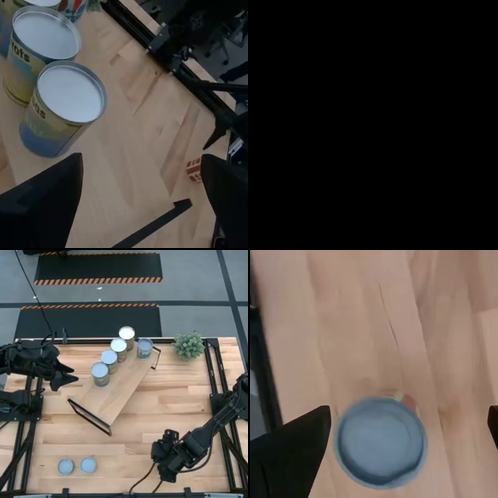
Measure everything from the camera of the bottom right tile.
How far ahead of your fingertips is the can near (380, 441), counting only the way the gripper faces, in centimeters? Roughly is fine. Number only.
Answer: 3
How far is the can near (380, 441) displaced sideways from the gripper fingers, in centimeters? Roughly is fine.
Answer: 2 left
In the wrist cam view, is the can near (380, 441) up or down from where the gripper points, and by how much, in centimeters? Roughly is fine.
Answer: 4 down
